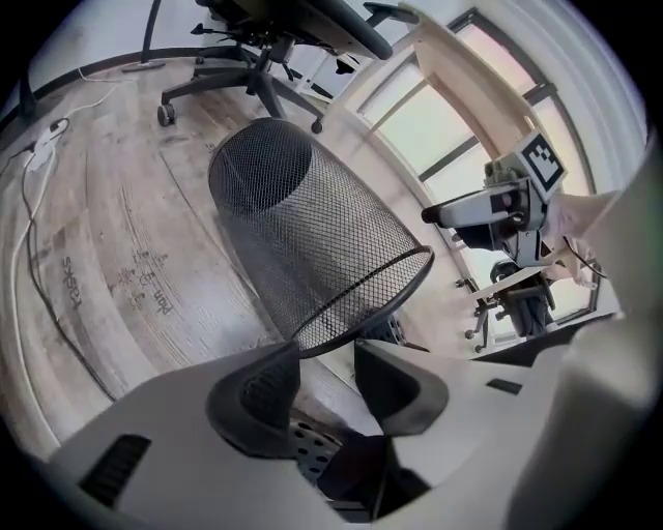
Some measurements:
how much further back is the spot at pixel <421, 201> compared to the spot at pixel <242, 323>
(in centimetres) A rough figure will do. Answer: 96 centimetres
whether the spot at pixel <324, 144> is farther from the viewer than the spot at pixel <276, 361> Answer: yes
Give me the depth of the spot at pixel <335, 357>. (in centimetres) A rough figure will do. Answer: 29 centimetres
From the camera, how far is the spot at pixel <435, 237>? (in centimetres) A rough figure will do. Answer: 107 centimetres
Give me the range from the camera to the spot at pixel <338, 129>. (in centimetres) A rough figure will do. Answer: 84 centimetres
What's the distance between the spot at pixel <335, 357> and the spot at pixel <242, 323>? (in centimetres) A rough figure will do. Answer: 19 centimetres
